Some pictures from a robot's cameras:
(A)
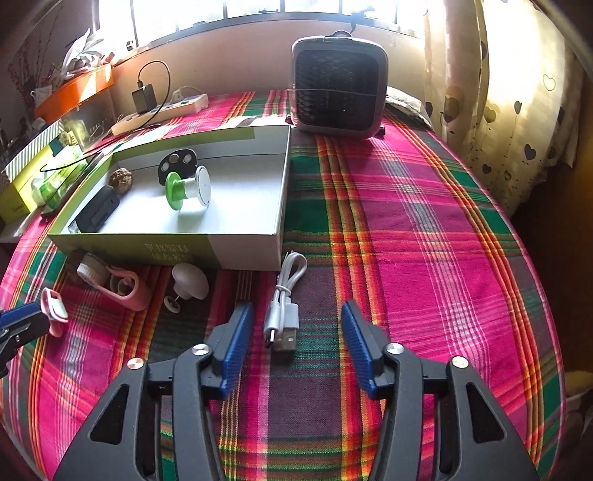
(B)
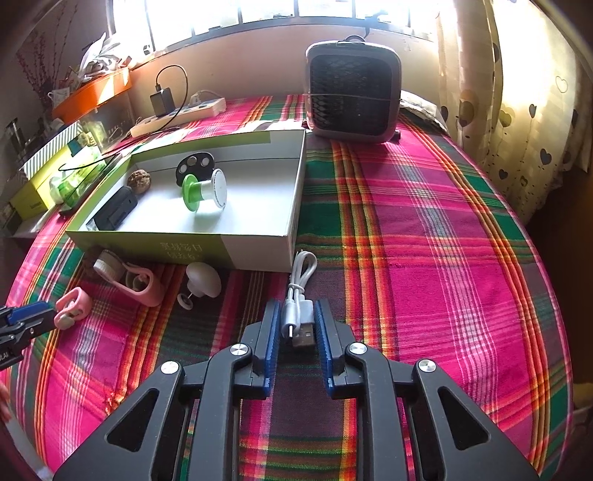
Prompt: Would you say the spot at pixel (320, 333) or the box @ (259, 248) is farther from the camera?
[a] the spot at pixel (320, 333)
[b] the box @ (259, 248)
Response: b

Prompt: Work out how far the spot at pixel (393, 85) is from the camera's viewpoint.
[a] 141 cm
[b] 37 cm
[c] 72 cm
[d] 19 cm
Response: d

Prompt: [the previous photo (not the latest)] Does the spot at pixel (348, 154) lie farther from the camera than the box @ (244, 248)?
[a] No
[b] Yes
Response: b

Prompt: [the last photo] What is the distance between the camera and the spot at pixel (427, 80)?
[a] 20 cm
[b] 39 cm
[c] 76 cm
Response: b

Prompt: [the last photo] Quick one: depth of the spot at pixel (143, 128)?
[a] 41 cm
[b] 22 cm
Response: a

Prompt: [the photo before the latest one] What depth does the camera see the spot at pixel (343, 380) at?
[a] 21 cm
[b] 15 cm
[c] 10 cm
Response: c

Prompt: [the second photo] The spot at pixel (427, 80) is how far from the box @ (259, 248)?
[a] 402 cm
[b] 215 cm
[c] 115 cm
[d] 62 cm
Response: d

